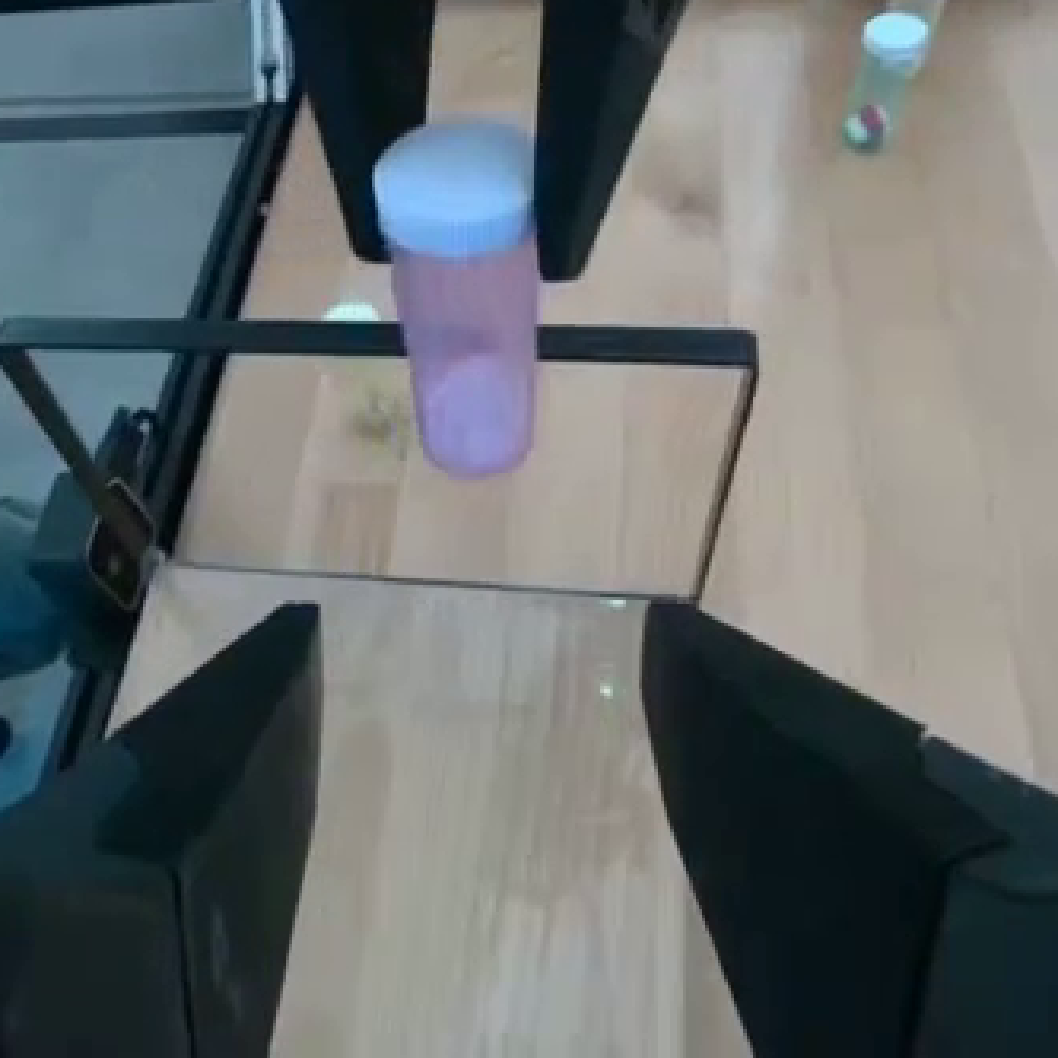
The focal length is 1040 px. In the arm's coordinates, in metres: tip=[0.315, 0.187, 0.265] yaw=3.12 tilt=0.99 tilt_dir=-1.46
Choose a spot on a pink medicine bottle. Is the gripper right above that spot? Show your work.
Pink medicine bottle: pixel (474, 376)
Going straight down, the gripper lands at: (575, 1002)
Error right in the image ≈ -0.003 m
Error up in the image ≈ 0.068 m
Image right, in the arm's axes = (cos(yaw), sin(yaw)) = (cos(3.12), sin(3.12)) = (-1.000, 0.022)
Image up, in the arm's axes = (-sin(yaw), cos(yaw)) = (-0.022, -1.000)
Move = error right · image right + error up · image up = -0.003 · (-1.000, 0.022) + 0.068 · (-0.022, -1.000) = (0.002, -0.068) m
New position = tip + move = (0.315, 0.187) + (0.002, -0.068) = (0.317, 0.119) m
Distance to move = √(0.002² + (-0.068)²) = 0.068 m
Lined up (within 0.02 m)? 0.068 ≥ 0.02, so no
